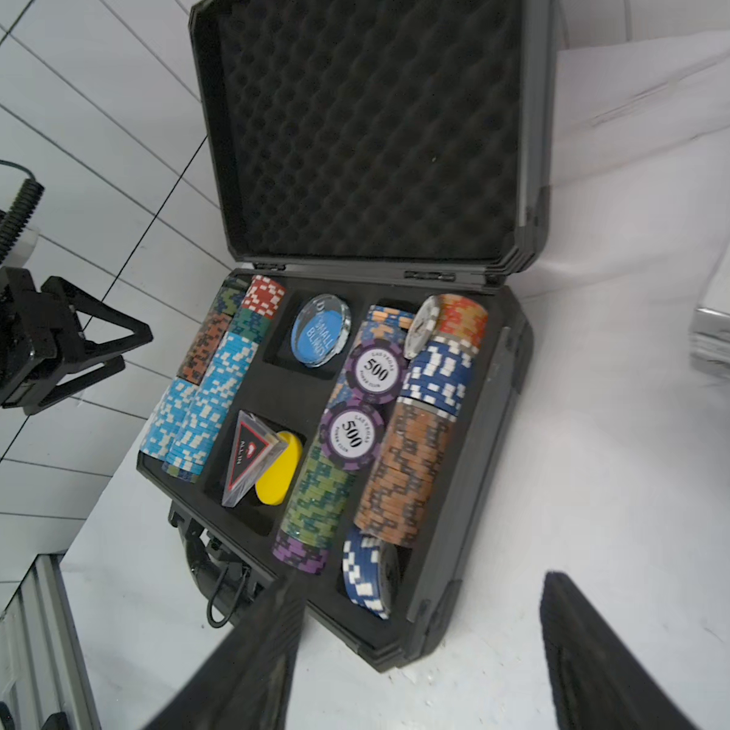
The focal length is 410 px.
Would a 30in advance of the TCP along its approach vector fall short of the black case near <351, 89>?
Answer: Nope.
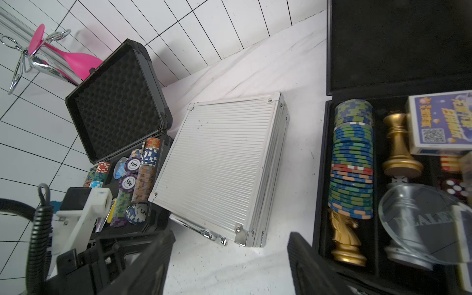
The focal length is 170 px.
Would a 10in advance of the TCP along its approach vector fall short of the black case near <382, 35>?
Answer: Nope.
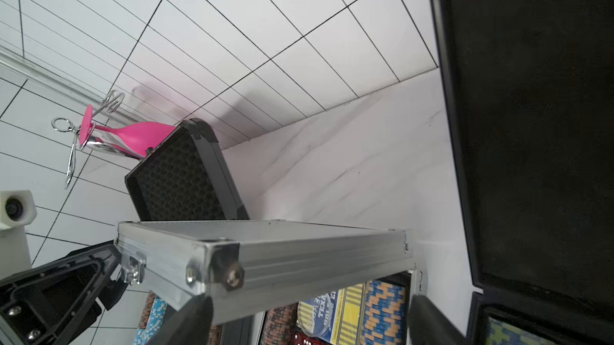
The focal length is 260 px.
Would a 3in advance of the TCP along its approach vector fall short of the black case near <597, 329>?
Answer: Nope.
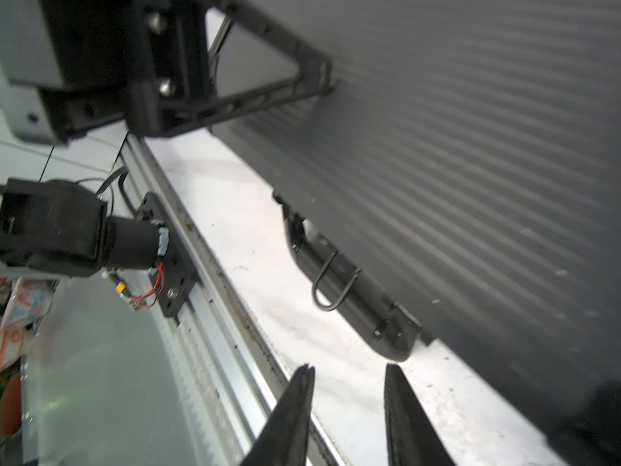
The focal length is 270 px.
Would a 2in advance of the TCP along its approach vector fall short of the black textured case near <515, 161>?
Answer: Nope.
